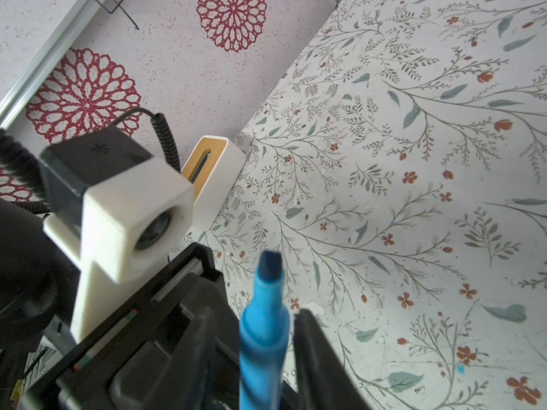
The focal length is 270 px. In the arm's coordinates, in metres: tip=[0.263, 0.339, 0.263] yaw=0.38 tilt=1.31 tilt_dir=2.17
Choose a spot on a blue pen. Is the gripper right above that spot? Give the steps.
Blue pen: at (263, 326)
Spot straight below the gripper: (428, 394)
Offset right in the picture ≈ 0.020 m (measured parallel to the ground, though from here the point appears left of the landing spot)
Offset up in the picture ≈ -0.008 m (measured parallel to the ground, though from here the point appears above the landing spot)
Picture right, in the arm's axes = (cos(yaw), sin(yaw)) = (cos(0.38), sin(0.38)) = (0.929, 0.371)
Picture up, in the arm's axes = (-sin(yaw), cos(yaw)) = (-0.371, 0.929)
Move = offset right × picture right + offset up × picture up = 0.020 × (0.929, 0.371) + (-0.008) × (-0.371, 0.929) = (0.022, 0.000) m
New position = tip + move = (0.263, 0.339) + (0.022, 0.000) = (0.285, 0.339) m
Length of the move = √(0.022² + 0.000²) = 0.022 m
Lined up (within 0.02 m)? 0.022 ≥ 0.02, so no
